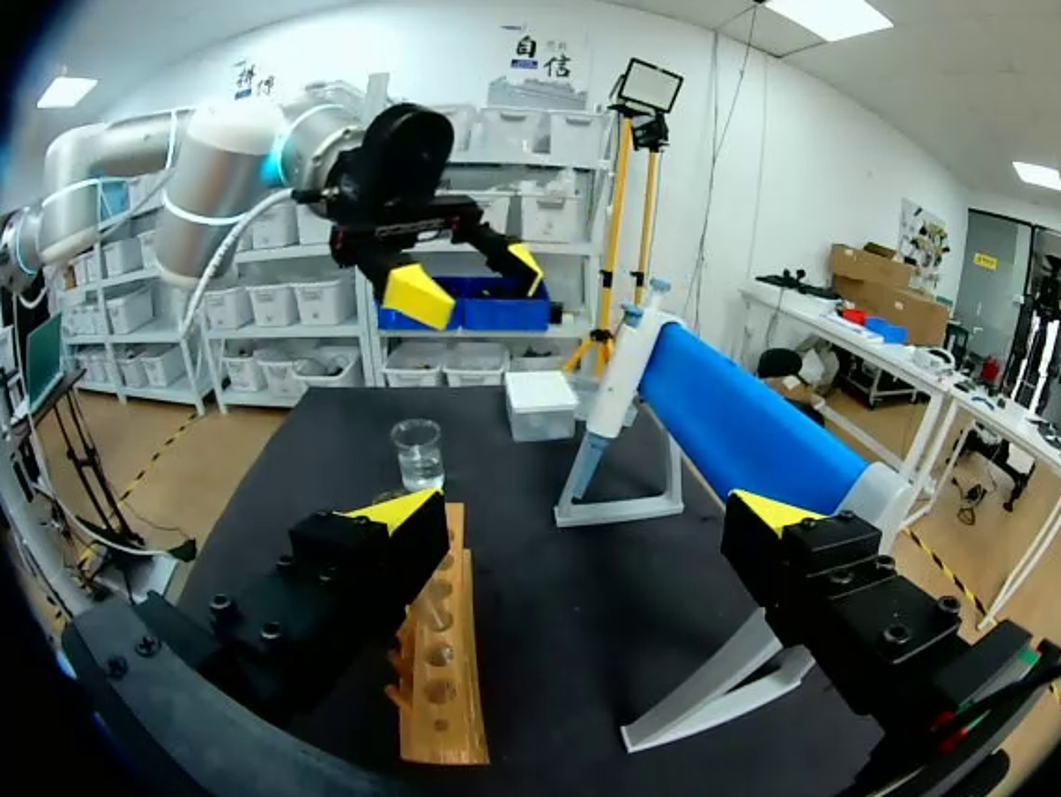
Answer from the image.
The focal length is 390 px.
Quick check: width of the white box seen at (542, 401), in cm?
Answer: Approx. 11.0cm
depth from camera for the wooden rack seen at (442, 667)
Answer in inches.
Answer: Approx. 7.3in
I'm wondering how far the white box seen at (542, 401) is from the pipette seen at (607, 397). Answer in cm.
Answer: Approx. 29.1cm
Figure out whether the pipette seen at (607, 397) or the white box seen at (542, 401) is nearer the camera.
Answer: The pipette
